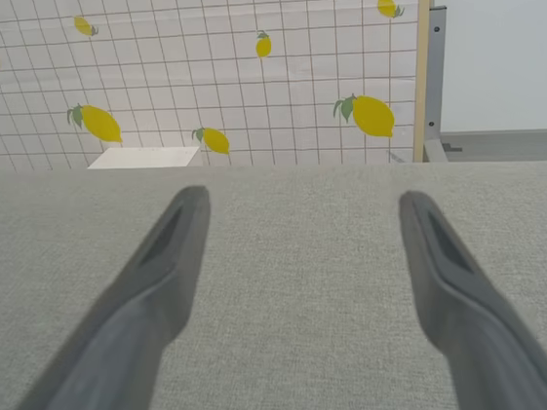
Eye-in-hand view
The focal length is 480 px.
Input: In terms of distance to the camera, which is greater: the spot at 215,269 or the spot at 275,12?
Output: The spot at 275,12.
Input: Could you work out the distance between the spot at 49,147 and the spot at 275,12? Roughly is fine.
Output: Approximately 64 centimetres.
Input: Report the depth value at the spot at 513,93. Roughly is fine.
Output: Approximately 103 centimetres.
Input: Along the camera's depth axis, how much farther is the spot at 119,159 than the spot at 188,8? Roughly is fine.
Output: Approximately 16 centimetres.
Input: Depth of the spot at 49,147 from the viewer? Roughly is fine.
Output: Approximately 114 centimetres.
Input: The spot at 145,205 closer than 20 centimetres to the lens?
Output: No.
